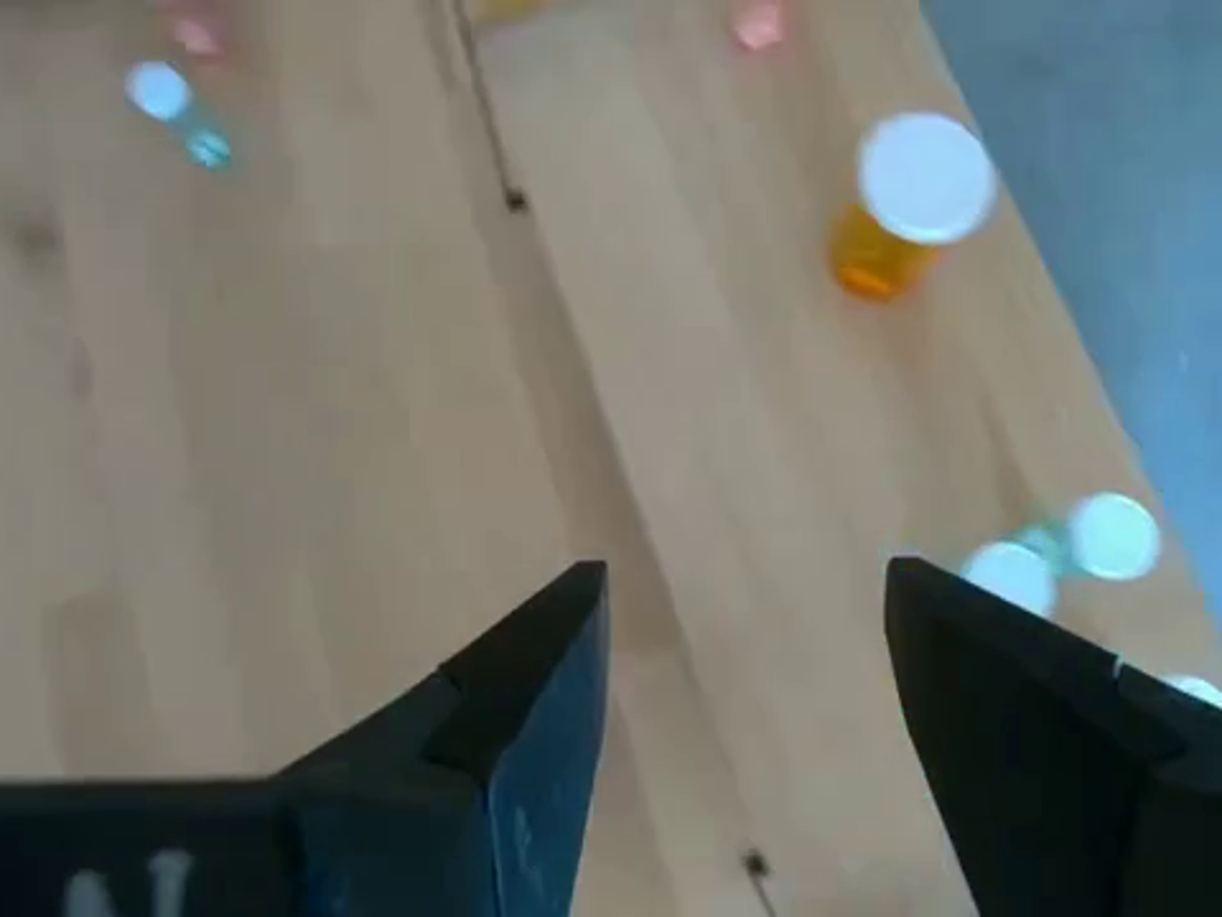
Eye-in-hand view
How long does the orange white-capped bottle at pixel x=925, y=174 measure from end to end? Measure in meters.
approximately 0.073m
